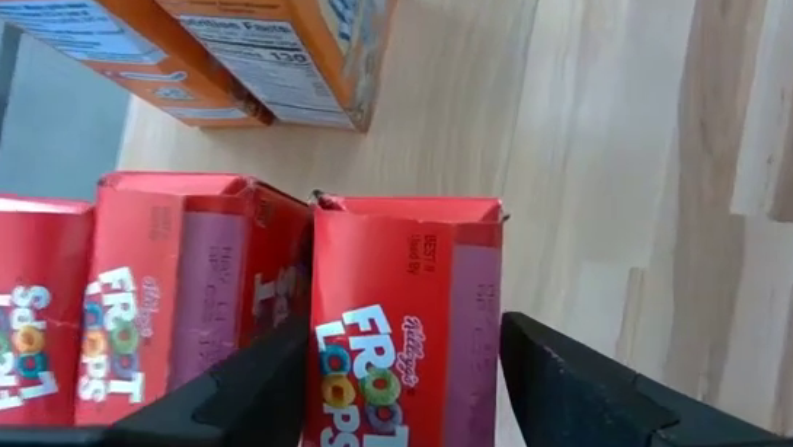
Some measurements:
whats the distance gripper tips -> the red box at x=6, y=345 ~3.7 inches.
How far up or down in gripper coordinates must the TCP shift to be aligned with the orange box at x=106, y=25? Up by 2.8 inches.
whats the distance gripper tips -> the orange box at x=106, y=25 ~4.8 inches.
